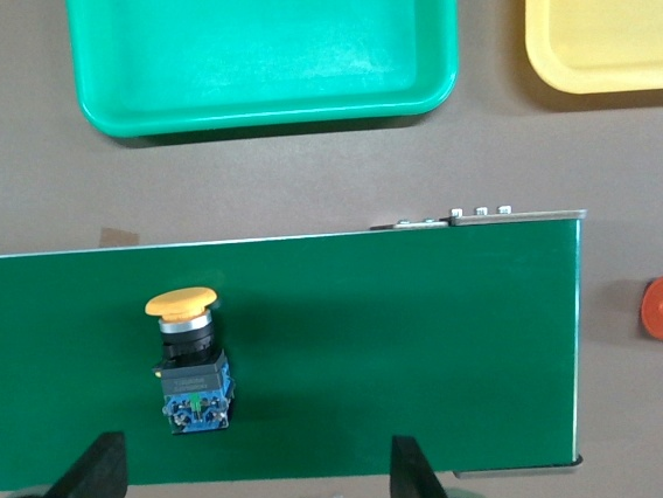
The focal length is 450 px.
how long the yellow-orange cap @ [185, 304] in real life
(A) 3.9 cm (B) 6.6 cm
(A) 3.9 cm
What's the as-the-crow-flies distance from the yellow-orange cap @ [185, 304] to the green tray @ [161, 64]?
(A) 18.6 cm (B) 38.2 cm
(A) 18.6 cm
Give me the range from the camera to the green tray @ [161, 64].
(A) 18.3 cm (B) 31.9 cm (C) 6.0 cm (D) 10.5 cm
(B) 31.9 cm
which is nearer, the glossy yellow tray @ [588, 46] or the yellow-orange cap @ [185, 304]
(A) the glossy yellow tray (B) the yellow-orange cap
(B) the yellow-orange cap
